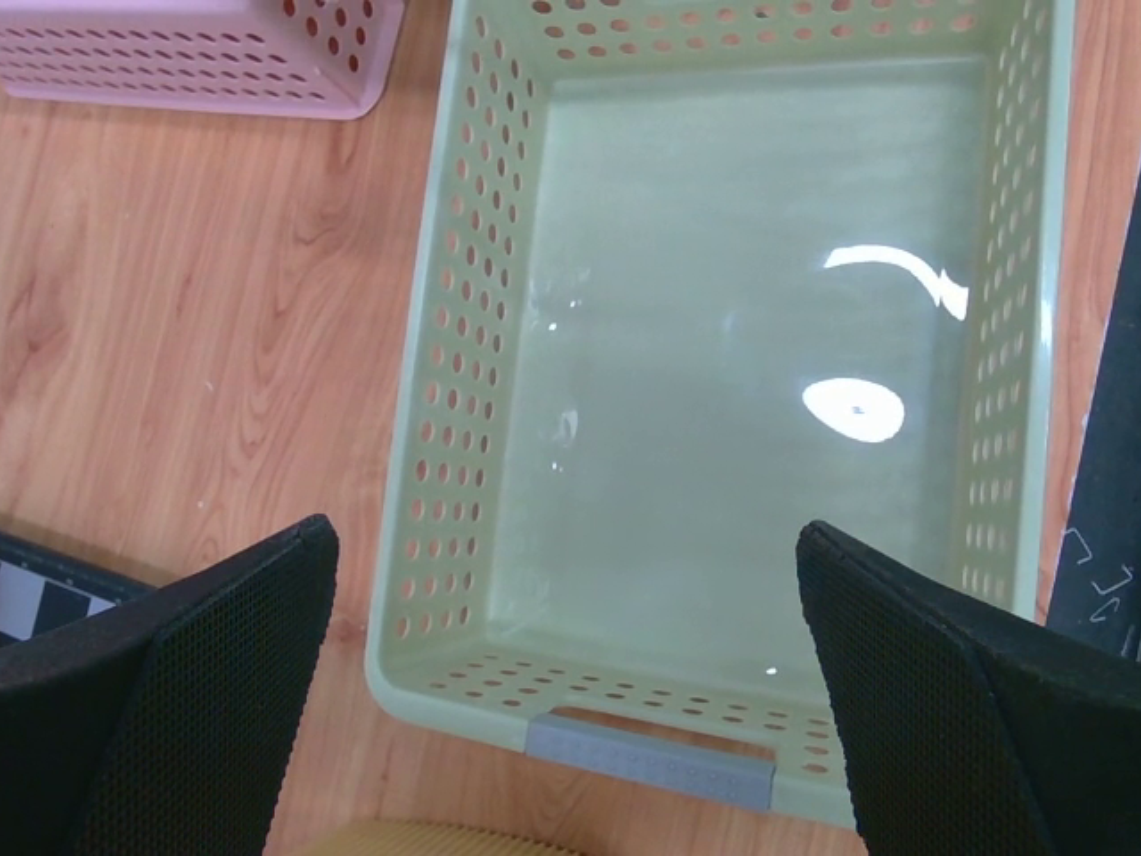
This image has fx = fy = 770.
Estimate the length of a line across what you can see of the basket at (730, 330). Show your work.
Real span ≈ 20.7 cm
Opposite edges: (402, 372), (1046, 419)
Apparent span = √((1046 − 402)² + (419 − 372)²) = 646 px
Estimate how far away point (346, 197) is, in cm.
40.1
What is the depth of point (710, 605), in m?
0.321
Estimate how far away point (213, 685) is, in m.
0.099
